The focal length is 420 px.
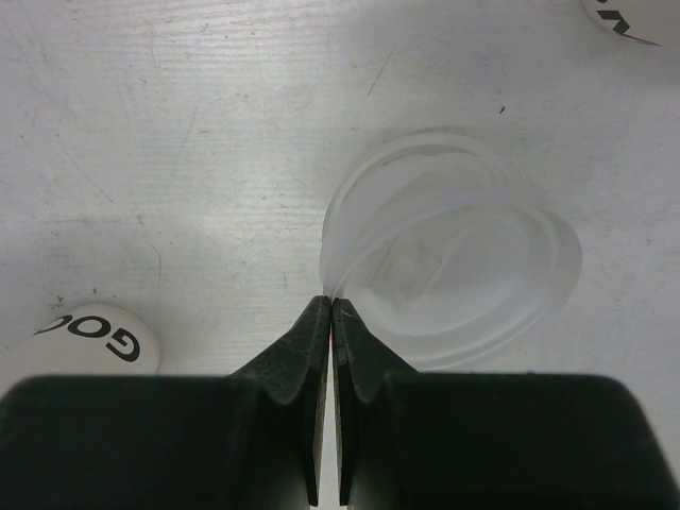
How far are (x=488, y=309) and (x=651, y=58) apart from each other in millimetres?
121

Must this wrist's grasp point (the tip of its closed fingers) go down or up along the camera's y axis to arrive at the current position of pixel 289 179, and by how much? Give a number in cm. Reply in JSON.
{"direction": "up", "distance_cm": 5.4}

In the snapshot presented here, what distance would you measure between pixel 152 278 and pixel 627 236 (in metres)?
0.242

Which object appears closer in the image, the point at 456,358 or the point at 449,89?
the point at 449,89

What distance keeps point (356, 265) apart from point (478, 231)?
0.056m

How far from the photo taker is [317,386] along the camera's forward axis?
0.085 m

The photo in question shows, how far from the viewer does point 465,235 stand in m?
0.184

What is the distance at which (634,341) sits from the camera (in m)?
0.223

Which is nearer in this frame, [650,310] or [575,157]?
[575,157]

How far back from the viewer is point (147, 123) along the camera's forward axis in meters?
0.190

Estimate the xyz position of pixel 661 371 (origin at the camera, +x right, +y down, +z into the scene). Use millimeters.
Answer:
(180, 65, 230)

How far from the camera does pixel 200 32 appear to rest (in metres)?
0.172

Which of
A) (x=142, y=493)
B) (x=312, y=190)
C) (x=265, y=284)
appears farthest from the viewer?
(x=265, y=284)

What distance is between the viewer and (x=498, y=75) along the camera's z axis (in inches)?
6.73

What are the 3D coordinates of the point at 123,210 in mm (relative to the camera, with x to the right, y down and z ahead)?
(-108, -22, 211)

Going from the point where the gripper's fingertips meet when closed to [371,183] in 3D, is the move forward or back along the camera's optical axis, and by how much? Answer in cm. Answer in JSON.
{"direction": "forward", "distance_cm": 3.9}

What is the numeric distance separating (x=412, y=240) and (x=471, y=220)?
27mm

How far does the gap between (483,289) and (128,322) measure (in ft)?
0.618

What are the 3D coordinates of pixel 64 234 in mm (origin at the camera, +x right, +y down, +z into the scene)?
(-145, -10, 219)

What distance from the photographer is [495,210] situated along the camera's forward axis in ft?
0.596

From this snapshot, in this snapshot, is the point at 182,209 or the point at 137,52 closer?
the point at 137,52

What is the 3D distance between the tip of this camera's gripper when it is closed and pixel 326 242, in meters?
0.055

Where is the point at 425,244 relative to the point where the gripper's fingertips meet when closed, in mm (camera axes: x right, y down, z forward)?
(42, -23, 35)

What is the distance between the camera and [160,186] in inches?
8.00

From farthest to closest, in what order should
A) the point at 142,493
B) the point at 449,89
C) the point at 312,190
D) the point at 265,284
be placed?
the point at 265,284 > the point at 312,190 > the point at 449,89 > the point at 142,493

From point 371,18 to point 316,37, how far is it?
0.92 inches

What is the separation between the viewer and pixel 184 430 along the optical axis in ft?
0.101
